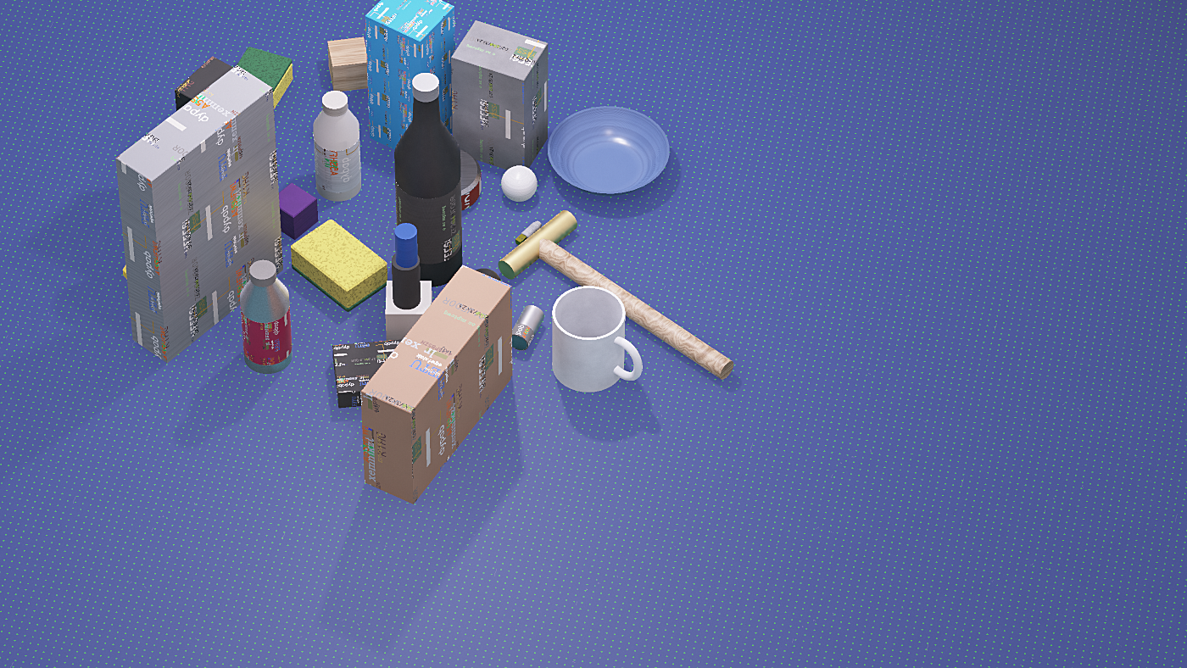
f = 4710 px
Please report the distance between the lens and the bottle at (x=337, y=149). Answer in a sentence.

The bottle at (x=337, y=149) is at a depth of 5.55 m.

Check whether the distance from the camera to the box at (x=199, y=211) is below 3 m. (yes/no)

no

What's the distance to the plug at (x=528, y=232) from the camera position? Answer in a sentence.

Measured from the camera, the plug at (x=528, y=232) is 5.57 m away.

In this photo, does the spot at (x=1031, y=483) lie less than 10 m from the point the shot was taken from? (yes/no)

yes

